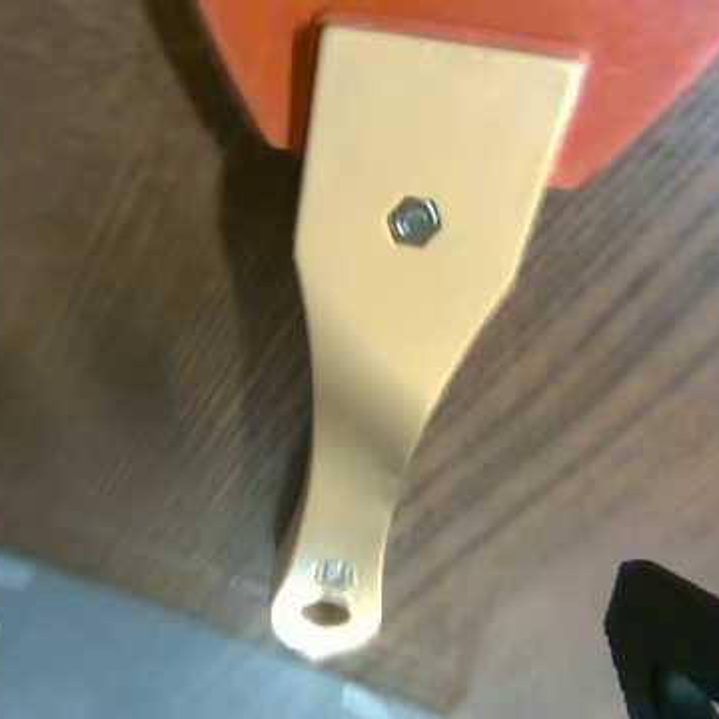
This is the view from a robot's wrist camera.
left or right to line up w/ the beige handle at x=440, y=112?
Hmm, right.
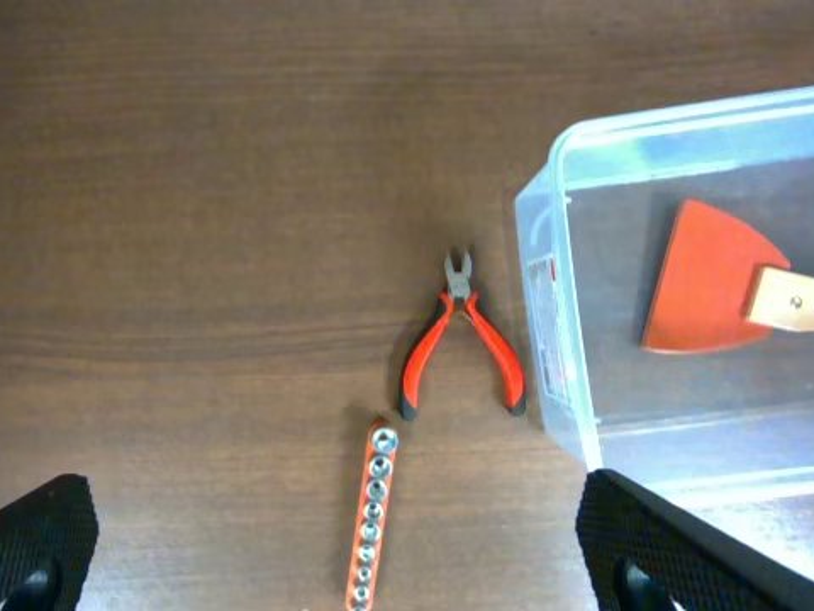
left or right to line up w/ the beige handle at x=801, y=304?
Hmm, right.
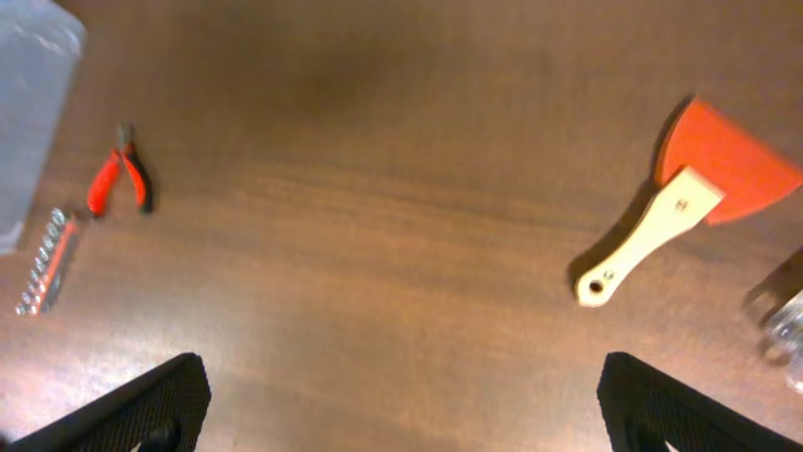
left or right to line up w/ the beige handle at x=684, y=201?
Hmm, right.
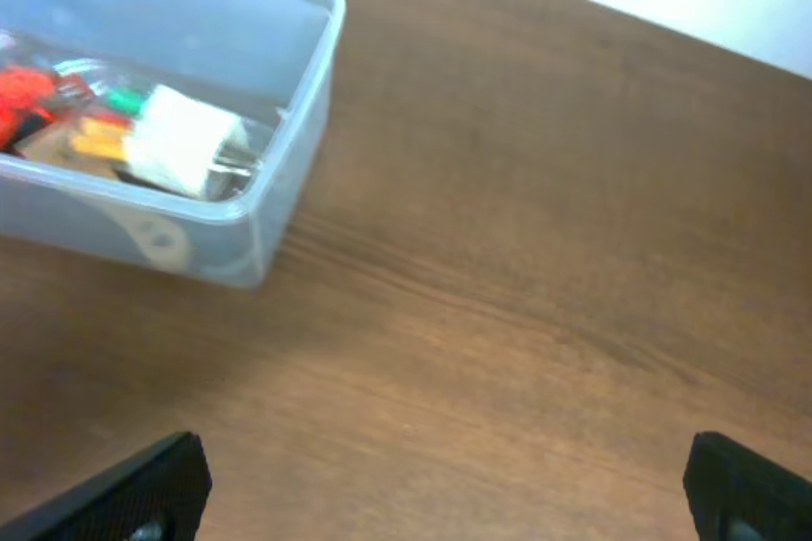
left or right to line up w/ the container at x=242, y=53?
Hmm, left.
